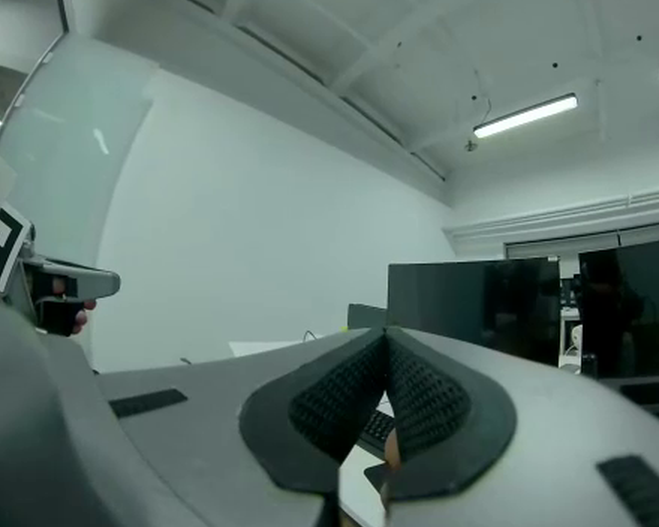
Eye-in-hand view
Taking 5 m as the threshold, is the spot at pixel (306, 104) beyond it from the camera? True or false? False
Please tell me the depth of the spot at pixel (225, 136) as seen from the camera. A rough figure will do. It's roughly 1.7 m from the lens.
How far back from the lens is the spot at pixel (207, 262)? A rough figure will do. Around 1.7 m.
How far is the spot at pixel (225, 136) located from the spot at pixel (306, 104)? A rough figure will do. About 1.2 m.
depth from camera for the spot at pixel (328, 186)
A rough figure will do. Looks like 2.2 m.
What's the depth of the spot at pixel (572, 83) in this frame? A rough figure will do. Its depth is about 1.0 m.
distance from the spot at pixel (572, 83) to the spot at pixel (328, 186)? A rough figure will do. Estimated: 3.0 m.
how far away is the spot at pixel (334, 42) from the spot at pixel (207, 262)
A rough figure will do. About 2.5 m.
